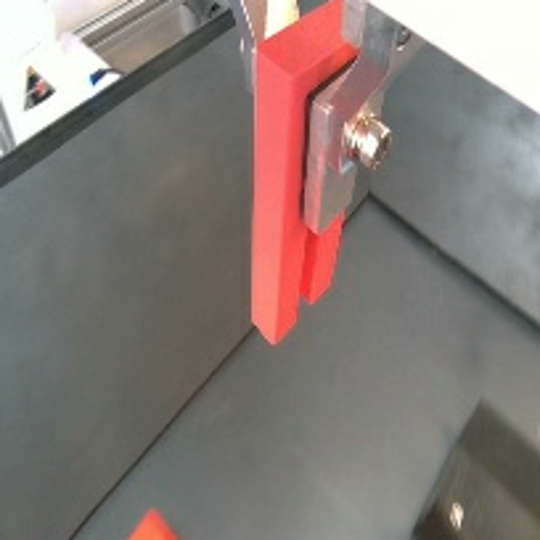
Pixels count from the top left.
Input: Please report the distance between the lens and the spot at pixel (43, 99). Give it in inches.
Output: 18.3 in.
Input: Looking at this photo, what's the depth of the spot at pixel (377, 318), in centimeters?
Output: 45.5 cm.
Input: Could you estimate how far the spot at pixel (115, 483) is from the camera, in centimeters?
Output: 37.1 cm.
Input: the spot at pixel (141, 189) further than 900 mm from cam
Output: No.
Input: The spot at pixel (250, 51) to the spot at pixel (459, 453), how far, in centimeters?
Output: 36.1 cm.
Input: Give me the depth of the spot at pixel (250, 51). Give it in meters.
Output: 0.118 m.
